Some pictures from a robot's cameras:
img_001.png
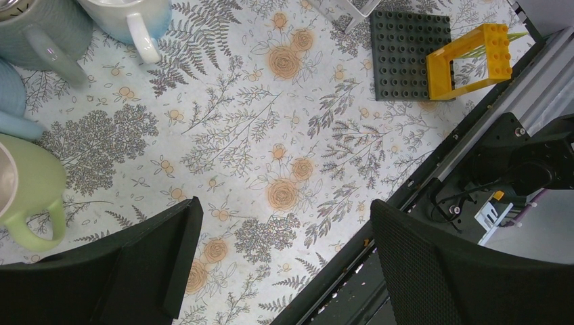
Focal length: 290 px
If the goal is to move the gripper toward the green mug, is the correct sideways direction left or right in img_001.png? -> left
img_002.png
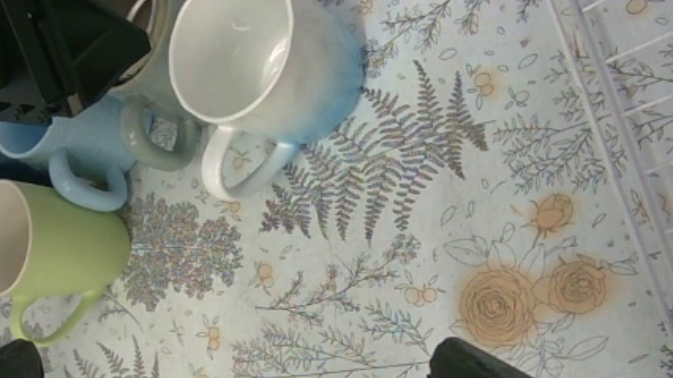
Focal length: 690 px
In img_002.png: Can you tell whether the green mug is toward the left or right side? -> left
